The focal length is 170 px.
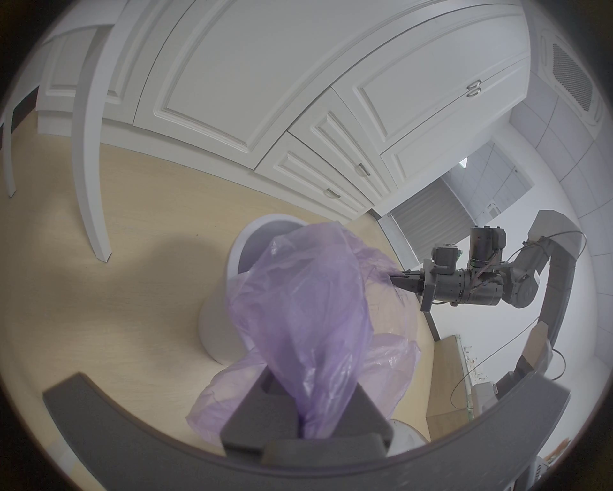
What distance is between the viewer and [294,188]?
685 mm

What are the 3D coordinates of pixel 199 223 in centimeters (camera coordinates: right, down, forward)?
(-27.6, -5.8, 38.0)

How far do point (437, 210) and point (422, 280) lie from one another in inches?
233.95

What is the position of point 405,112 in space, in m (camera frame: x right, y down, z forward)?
(0.378, -0.508, 0.457)

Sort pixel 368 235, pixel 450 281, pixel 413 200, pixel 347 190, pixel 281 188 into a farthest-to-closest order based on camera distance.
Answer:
pixel 413 200 → pixel 368 235 → pixel 347 190 → pixel 281 188 → pixel 450 281

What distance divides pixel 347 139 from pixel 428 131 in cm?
44.7

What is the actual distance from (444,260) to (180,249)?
504 millimetres

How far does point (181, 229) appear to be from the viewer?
1.103 feet

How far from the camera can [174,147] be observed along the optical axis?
0.355 m

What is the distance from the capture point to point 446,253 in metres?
0.207

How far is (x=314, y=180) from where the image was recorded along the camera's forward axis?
673mm

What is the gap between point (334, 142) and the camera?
523 millimetres

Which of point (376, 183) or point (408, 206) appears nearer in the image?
point (376, 183)

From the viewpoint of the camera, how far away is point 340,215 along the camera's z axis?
3.331 feet

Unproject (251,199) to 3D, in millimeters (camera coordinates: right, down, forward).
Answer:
(-204, -173, 582)

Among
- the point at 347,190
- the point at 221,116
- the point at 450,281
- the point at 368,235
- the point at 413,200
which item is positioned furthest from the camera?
the point at 413,200

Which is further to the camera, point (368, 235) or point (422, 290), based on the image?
point (368, 235)

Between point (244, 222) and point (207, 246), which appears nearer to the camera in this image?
point (207, 246)

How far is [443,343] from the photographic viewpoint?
1.533 metres

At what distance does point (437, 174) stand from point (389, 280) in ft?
8.813

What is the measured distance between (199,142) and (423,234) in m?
5.774

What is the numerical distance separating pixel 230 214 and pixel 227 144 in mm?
213

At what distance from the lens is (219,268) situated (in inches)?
14.33
